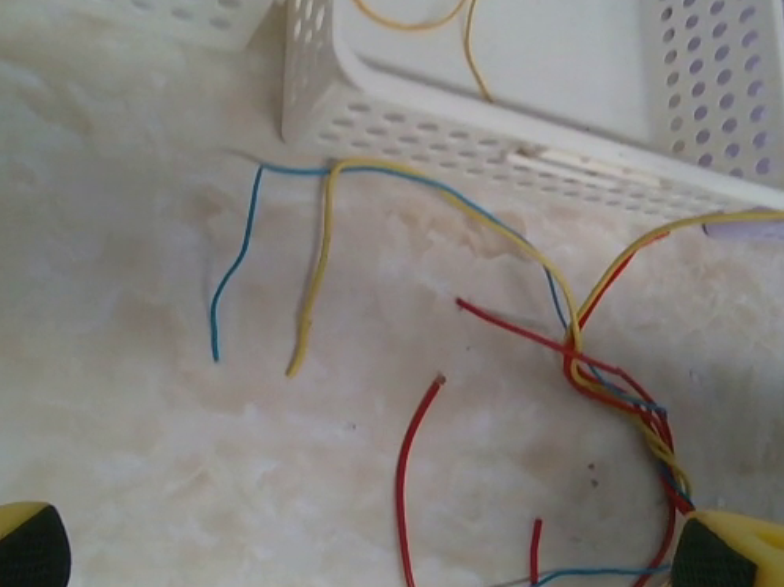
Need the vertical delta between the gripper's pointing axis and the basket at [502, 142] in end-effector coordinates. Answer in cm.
2.6 centimetres up
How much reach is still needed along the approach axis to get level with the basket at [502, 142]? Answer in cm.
17.5 centimetres
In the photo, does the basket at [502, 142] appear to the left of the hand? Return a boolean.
false
